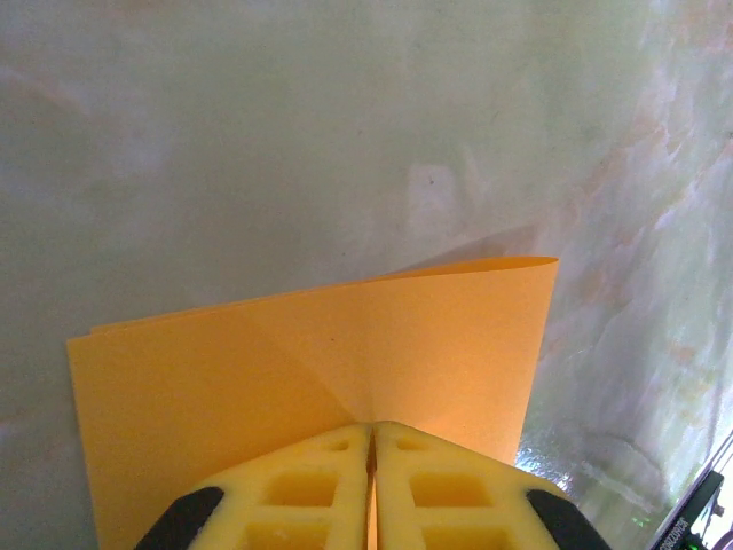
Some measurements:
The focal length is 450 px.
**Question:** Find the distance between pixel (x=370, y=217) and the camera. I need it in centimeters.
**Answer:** Roughly 7.9 cm

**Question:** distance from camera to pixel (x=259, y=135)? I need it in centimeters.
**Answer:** Roughly 6.3 cm

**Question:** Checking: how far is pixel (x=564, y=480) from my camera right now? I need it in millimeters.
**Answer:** Roughly 173 mm

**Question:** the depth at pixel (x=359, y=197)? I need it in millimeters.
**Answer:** Roughly 76 mm

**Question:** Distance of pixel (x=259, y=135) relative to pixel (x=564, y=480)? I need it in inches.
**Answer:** Roughly 6.9 in

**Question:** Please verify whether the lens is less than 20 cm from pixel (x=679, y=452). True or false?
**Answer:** False

